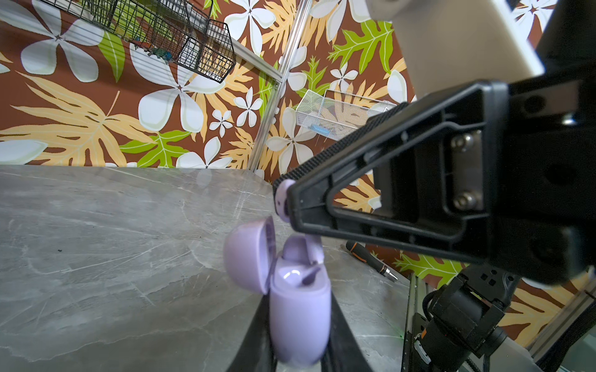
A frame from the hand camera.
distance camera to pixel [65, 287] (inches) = 9.8
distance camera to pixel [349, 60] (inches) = 28.9
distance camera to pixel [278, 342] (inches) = 2.5
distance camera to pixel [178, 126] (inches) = 25.2
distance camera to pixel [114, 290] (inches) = 10.5
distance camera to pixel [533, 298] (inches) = 20.2
